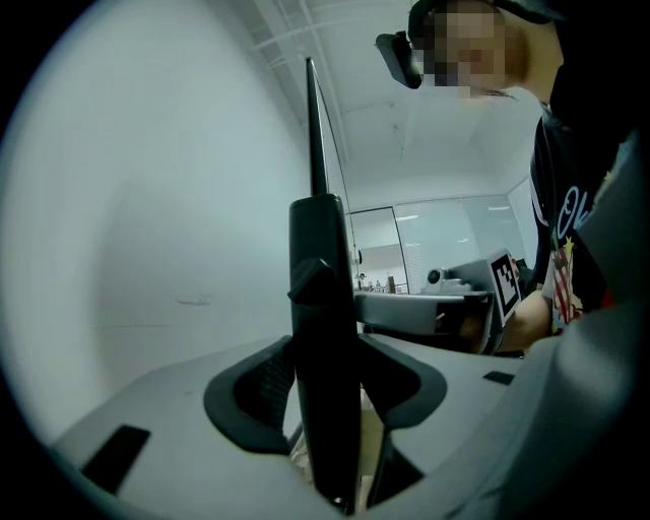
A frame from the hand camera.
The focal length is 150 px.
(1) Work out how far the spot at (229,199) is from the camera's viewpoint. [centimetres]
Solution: Around 55.3 cm.
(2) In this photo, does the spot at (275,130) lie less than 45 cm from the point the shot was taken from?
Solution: no
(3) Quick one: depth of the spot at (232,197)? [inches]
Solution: 22.5 in from the camera.
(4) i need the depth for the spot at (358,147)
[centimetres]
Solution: About 222.2 cm from the camera.
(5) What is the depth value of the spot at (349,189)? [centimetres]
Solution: Around 251.1 cm.
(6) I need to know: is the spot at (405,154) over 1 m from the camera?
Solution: yes
